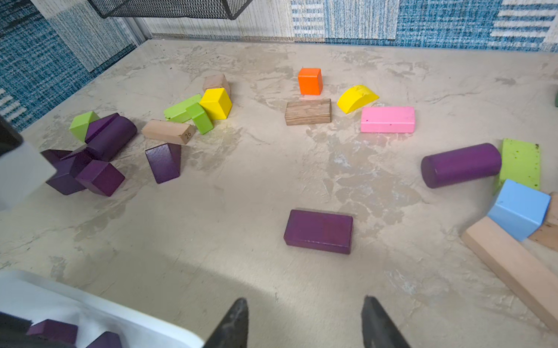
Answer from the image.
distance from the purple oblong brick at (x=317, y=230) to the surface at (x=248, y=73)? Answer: About 321mm.
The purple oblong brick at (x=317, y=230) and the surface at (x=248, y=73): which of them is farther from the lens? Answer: The surface at (x=248, y=73).
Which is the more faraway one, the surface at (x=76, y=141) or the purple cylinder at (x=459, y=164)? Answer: The surface at (x=76, y=141).
